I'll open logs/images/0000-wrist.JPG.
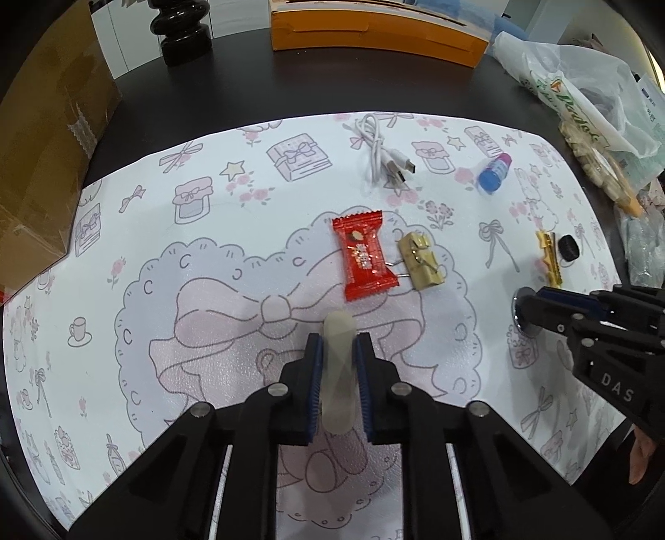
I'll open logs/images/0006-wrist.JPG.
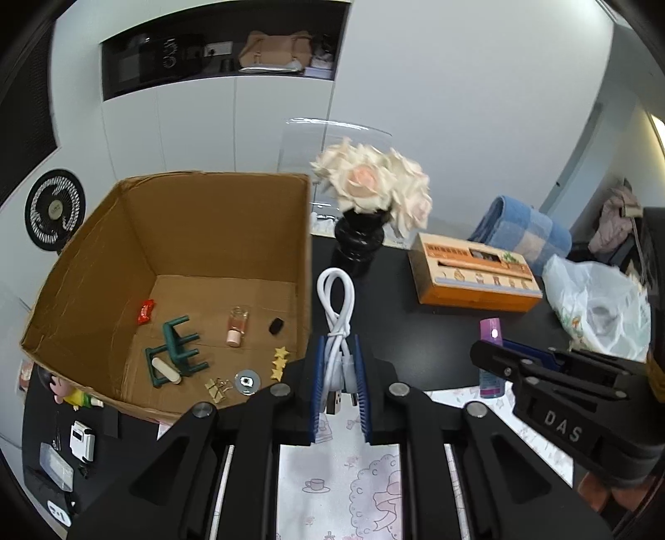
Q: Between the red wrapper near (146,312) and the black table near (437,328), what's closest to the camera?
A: The red wrapper.
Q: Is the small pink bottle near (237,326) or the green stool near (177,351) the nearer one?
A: The green stool.
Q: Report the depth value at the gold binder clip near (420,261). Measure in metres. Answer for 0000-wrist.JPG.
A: Around 0.135 meters.
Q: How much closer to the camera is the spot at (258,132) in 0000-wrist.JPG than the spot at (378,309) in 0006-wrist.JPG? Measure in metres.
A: 0.282 meters.
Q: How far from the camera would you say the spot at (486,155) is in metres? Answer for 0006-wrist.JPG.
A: Around 1.051 meters.
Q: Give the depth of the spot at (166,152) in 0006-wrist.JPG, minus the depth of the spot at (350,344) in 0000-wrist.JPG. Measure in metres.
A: 0.842 meters.
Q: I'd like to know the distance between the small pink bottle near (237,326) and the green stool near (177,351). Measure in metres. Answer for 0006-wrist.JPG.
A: Around 0.105 meters.
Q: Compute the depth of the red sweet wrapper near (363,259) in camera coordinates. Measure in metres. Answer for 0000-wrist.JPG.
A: Around 0.131 meters.
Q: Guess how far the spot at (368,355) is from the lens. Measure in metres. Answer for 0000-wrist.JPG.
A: Around 0.102 meters.
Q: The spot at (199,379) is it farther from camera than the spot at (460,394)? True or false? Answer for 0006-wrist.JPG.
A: False.
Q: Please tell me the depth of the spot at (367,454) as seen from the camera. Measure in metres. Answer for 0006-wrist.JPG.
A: Around 0.287 meters.
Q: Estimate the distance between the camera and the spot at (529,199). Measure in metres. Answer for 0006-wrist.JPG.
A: Around 1.216 meters.
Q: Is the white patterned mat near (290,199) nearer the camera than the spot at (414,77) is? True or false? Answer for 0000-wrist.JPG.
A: True.
